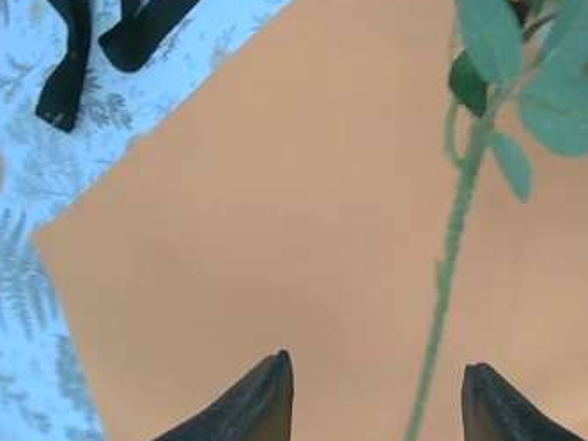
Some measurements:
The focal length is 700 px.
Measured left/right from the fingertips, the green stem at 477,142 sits 40 millimeters to the right.
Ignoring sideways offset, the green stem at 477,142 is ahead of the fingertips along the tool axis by 153 millimeters.
